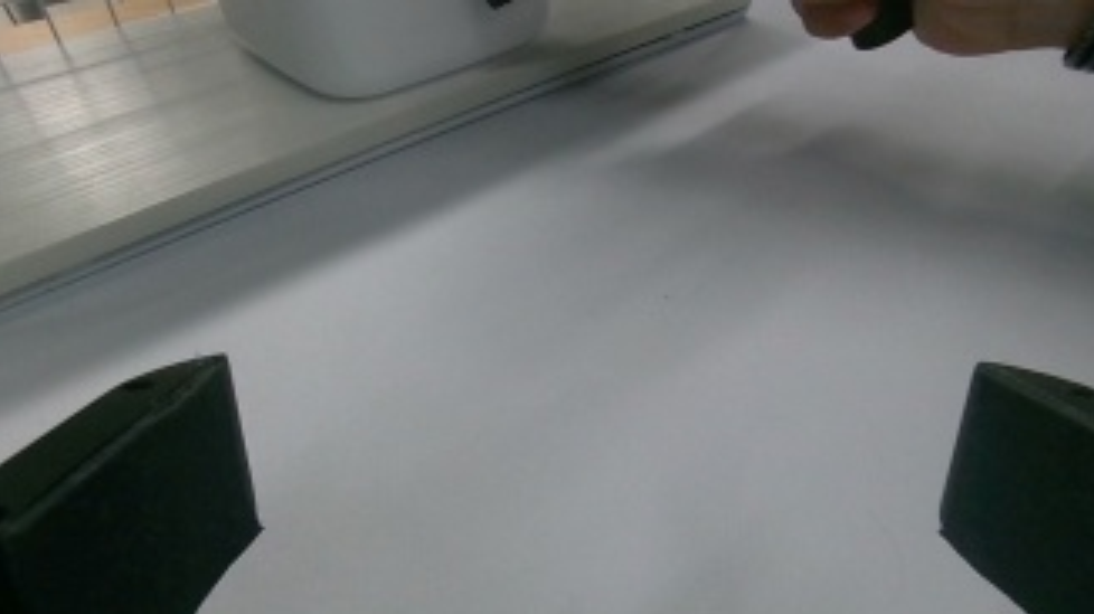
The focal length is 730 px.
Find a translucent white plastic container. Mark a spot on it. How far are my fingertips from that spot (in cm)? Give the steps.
Where the fingertips would meet: at (612, 415), depth ≈ 11.2 cm
Translucent white plastic container: at (357, 48), depth ≈ 26.7 cm
Ahead = object depth − fingertip depth = 26.7 − 11.2 = 15.5 cm
Right of the fingertips ≈ -8.0 cm
Down from the fingertips ≈ -13.3 cm
Straight-line distance = √(ahead² + right² + down²) = √(15.5² + (-8.0)² + (-13.3)²) = 21.9 cm
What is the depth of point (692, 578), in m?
0.161
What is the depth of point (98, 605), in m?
0.066
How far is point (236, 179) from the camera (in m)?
0.243
